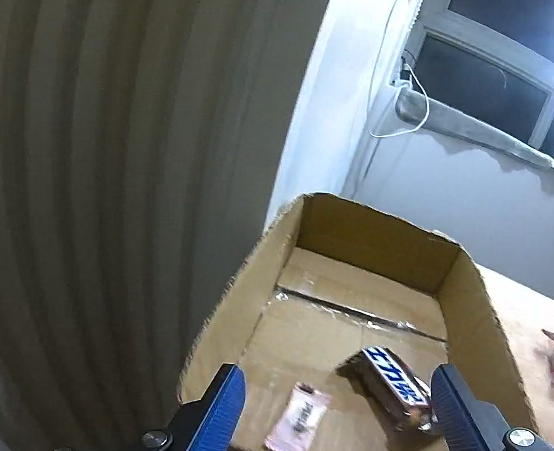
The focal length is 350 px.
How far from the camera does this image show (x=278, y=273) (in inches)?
10.77

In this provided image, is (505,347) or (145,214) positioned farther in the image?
(145,214)

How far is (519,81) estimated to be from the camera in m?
1.179

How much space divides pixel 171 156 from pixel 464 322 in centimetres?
25.4

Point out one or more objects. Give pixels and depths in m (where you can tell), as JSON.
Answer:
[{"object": "small pink wrapper", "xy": [297, 420], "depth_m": 0.164}, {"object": "ribbed white wall", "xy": [35, 186]}, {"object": "open cardboard box", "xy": [480, 299], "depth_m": 0.231}]

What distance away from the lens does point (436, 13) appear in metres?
1.180

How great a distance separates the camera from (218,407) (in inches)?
3.49

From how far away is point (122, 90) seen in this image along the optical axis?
217 millimetres

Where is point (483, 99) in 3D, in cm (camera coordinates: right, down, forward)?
(88.0, -60.5, 128.0)

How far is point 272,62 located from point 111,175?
0.145 metres

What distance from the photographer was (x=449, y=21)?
1175mm

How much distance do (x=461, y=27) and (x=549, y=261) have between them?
1069 mm

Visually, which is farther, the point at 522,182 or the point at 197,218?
the point at 522,182

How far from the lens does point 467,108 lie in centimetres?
132.6

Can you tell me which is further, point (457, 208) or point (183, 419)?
point (457, 208)

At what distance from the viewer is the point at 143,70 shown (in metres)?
0.214

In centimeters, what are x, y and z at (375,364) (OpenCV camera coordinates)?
(5.9, 8.4, 19.2)

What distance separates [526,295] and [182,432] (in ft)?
1.540
